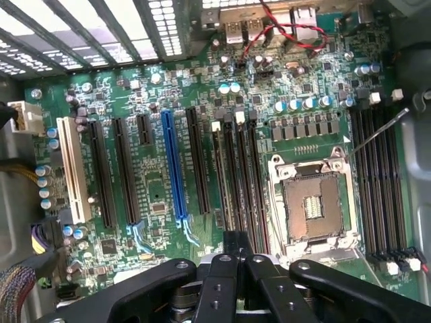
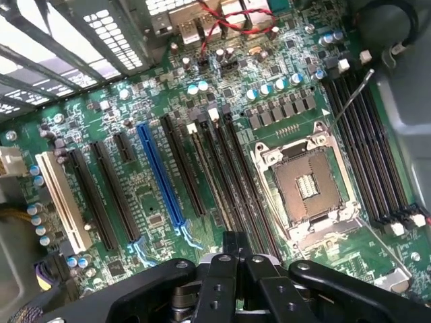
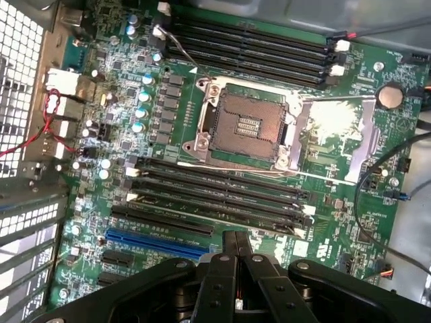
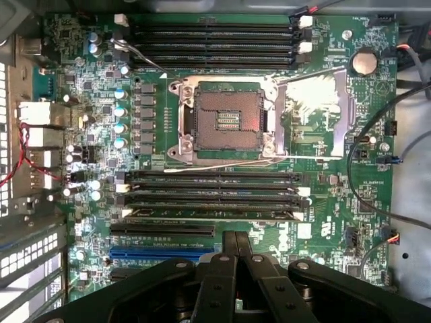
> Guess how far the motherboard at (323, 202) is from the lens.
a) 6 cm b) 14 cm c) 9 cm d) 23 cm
d
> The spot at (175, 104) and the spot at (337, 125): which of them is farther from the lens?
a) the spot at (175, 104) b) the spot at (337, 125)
a
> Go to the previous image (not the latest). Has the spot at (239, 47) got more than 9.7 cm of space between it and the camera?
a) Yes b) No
a
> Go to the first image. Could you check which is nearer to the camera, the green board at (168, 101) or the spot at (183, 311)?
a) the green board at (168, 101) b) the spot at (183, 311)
b
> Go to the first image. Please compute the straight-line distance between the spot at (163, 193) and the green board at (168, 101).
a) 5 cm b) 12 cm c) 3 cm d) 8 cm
d
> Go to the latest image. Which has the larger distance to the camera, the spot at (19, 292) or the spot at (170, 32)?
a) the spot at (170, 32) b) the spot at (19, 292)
a
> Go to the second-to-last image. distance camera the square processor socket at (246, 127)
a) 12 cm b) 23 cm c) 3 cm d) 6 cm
b
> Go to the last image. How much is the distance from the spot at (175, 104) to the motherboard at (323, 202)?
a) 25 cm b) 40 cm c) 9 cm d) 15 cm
d
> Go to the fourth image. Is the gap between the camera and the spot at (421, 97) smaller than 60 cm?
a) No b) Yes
b
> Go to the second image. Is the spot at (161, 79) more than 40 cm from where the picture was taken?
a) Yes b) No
b
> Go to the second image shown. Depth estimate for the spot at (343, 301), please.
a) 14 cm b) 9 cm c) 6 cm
b
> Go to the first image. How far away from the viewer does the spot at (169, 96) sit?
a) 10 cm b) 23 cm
b
